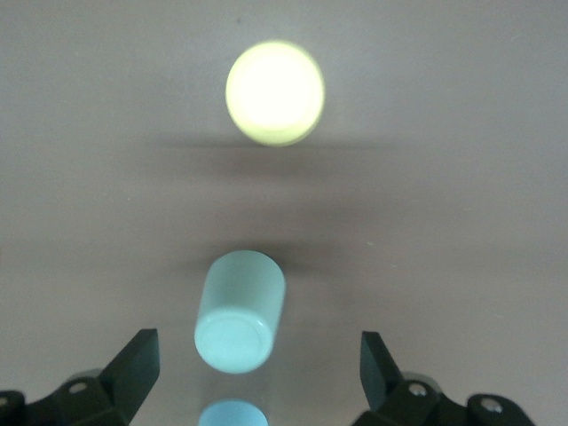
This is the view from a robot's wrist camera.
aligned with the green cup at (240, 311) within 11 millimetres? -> no
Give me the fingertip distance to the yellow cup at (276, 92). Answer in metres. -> 0.13 metres
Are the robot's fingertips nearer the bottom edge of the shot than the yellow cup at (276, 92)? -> yes
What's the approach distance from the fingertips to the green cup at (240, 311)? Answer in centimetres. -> 8 centimetres
